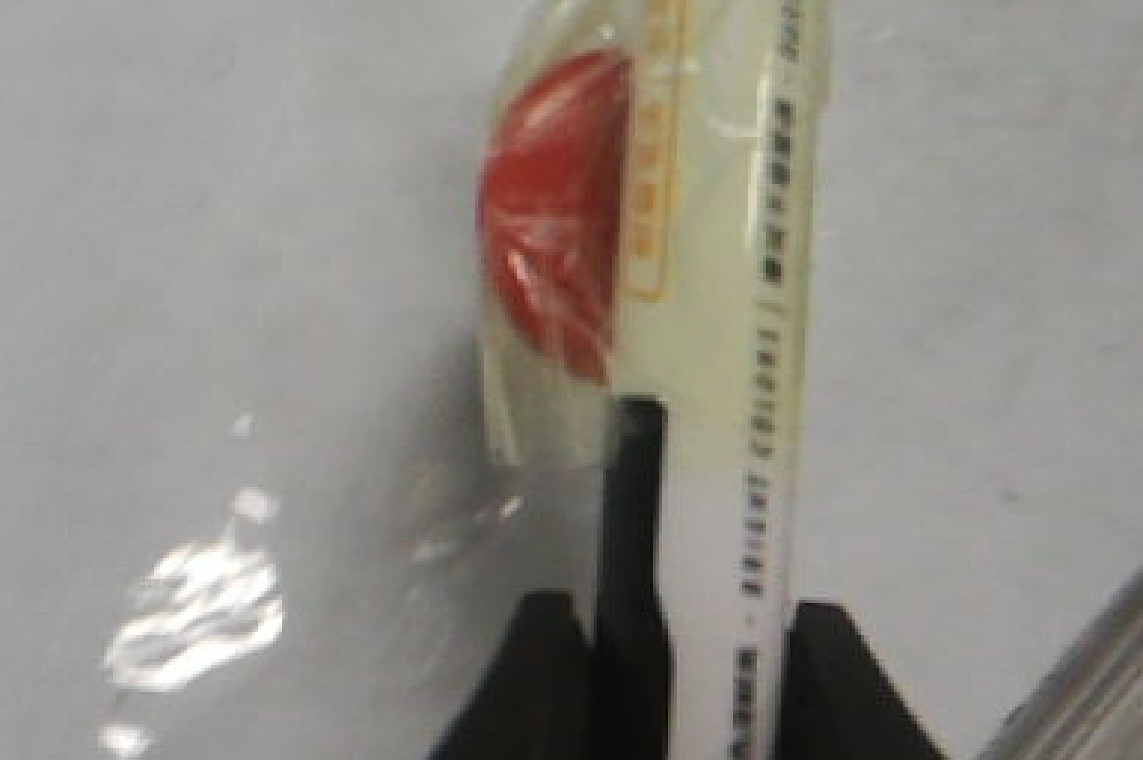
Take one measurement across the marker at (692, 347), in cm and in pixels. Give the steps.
True size ≈ 1.4 cm
Edge pixels: (613, 342), (802, 355)
Size in pixels = sqrt((802 - 613)^2 + (355 - 342)^2) = 189 px
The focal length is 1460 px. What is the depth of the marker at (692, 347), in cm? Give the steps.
Depth = focal length * true size / size in pixels = 1460 * 1.4 / 189 = 10.8 cm
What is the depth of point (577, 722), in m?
0.095
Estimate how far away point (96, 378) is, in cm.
13.9
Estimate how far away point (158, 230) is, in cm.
14.5
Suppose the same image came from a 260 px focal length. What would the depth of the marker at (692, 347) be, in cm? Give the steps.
Depth = focal length * true size / size in pixels = 260 * 1.4 / 189 = 1.9 cm
